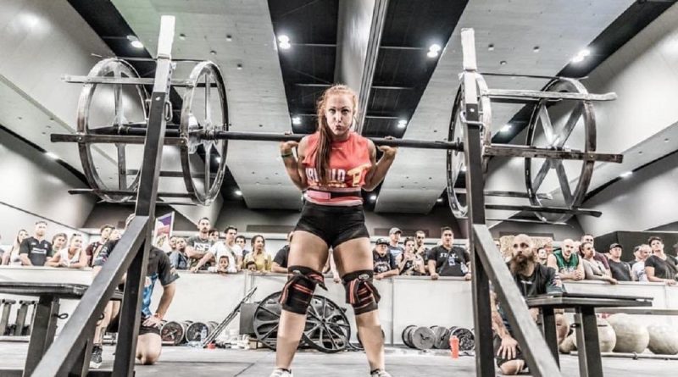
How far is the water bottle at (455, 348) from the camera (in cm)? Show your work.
Edge pixels: (454, 335), (454, 358)
True size ≈ 24.7 cm
Apparent size = 358 − 335 = 23 px
Focal length ≈ 460 px
Depth = focal length × true size / apparent size = 460 × 24.7 / 23 = 494.0 cm
